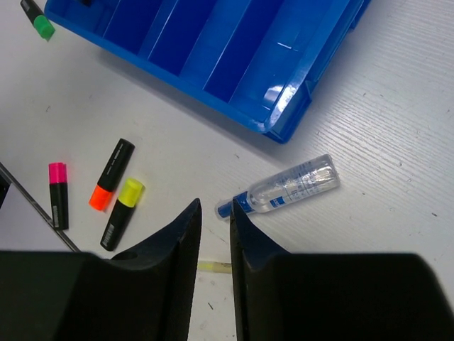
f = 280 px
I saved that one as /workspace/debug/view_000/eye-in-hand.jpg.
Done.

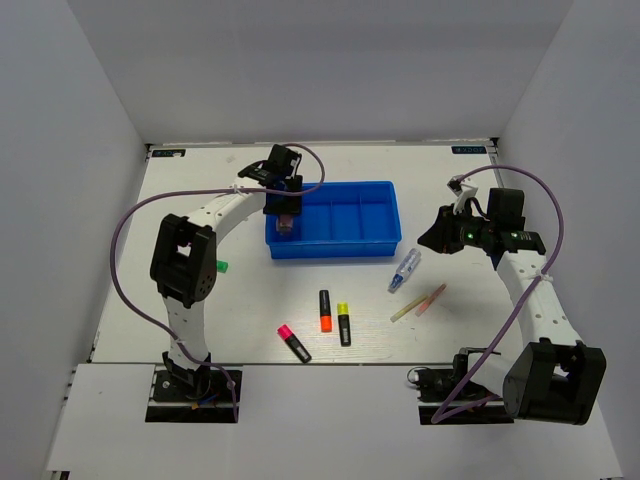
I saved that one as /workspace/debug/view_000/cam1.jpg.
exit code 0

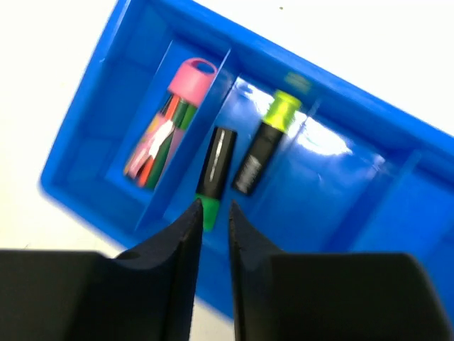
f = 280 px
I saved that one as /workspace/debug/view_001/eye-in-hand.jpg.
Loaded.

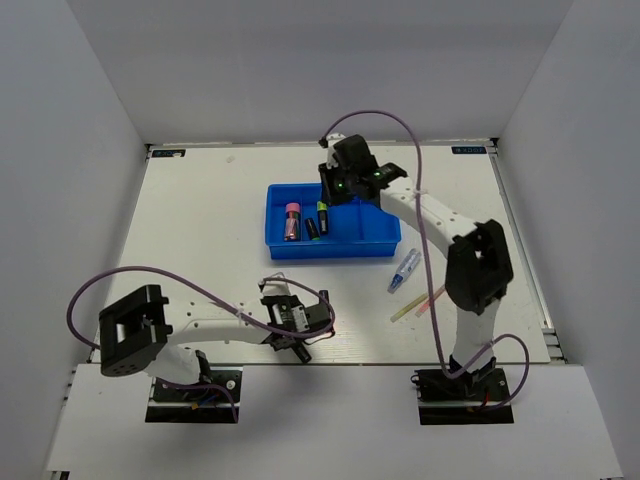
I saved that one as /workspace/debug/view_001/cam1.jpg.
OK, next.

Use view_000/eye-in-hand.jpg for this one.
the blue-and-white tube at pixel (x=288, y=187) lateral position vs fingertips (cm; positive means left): -6.5
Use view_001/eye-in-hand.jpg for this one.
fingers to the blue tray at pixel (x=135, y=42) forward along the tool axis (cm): 15.8
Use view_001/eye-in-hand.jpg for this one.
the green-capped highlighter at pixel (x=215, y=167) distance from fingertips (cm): 12.5
